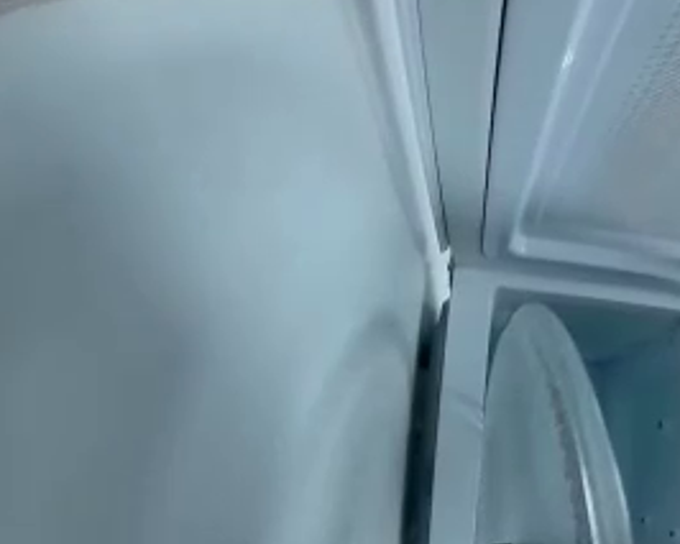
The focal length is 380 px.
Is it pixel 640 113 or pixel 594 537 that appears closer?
pixel 594 537

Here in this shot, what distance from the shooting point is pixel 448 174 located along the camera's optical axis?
0.16 meters

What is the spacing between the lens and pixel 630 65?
87mm

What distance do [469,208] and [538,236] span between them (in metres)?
0.05

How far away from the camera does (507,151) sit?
0.14m

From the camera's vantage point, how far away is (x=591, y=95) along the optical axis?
0.10 metres

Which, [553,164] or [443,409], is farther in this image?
[443,409]

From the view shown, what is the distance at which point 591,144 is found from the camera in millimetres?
124

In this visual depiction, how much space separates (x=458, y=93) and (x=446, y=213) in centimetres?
8.4

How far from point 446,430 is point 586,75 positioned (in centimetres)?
20.2

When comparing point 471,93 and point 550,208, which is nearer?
point 471,93

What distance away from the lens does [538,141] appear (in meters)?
0.13

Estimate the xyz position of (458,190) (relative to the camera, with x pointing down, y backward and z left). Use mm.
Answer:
(-38, -171, -50)

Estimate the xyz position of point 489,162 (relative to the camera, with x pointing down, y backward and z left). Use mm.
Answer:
(-46, -146, -55)

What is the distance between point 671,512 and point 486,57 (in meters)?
0.38

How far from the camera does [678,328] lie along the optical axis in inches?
9.00

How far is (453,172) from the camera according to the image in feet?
0.52

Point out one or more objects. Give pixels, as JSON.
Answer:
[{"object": "plate", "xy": [566, 542]}]
